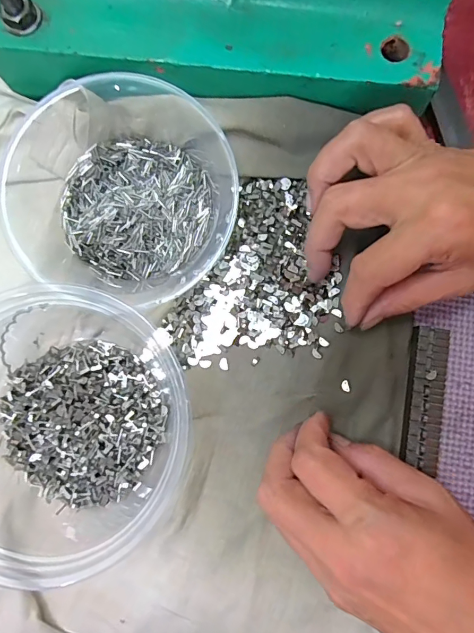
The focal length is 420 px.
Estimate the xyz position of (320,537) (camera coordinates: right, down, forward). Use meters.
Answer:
(0.036, 0.094, 0.181)

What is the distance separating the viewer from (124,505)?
241 millimetres

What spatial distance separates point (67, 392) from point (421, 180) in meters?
0.217

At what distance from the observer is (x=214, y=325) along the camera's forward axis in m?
0.252

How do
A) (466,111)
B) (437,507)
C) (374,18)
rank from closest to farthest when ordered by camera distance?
(437,507) → (374,18) → (466,111)

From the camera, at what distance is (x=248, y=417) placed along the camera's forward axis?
24.3 centimetres

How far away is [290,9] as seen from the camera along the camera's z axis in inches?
8.82

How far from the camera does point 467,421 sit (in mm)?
240

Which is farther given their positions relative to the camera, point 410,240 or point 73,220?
point 73,220

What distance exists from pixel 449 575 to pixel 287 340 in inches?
5.21

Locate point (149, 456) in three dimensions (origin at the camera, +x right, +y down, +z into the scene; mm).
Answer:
(-49, 79, 243)

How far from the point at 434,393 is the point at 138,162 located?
21.8cm

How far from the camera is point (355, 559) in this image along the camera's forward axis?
0.169 m

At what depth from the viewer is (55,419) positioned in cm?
24.0

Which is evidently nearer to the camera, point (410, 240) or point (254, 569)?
point (410, 240)

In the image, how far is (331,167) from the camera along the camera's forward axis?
0.201 m

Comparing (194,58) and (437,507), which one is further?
(194,58)

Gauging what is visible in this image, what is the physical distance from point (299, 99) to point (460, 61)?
0.421 ft

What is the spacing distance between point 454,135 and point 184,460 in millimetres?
257

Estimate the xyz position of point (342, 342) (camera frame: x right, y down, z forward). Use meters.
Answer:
(0.062, 0.015, 0.246)

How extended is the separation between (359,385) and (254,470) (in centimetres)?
7.6

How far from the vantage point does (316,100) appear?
0.786 ft

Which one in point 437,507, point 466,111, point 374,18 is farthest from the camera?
point 466,111
